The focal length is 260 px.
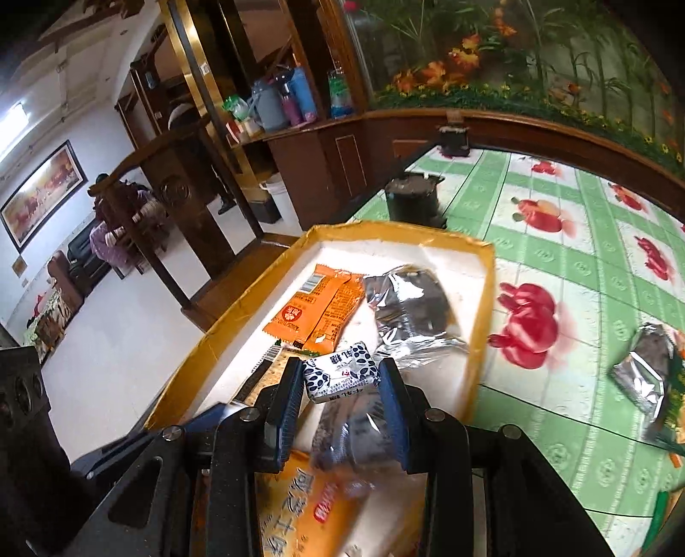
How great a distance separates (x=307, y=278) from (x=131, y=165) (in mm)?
707

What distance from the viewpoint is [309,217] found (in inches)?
68.12

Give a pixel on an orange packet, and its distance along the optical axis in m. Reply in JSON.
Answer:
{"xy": [319, 309], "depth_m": 0.226}

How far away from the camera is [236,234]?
7.208 ft

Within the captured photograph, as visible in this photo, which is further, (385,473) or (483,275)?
(483,275)

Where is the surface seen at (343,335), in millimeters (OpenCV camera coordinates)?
(4, 33, 216)

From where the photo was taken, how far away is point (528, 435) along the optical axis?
0.120 meters

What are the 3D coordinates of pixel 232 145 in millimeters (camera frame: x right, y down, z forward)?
(-785, -1118, 1607)

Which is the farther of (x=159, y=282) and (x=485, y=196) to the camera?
(x=159, y=282)

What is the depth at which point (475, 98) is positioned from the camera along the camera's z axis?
795 mm

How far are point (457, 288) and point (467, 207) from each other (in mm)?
158

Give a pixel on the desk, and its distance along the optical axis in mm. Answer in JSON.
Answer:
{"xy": [557, 266], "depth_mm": 200}

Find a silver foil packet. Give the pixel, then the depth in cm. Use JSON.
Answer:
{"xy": [411, 309], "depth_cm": 18.6}

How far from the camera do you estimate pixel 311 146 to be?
4.133 ft

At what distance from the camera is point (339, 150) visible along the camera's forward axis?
1263mm

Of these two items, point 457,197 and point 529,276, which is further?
point 457,197

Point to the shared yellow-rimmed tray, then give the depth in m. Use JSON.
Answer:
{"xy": [484, 309], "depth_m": 0.152}

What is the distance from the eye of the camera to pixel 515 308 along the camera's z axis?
18.8 centimetres

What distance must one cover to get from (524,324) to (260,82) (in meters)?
1.747

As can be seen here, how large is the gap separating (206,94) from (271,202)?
1.111 meters

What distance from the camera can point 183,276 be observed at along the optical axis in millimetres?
1988
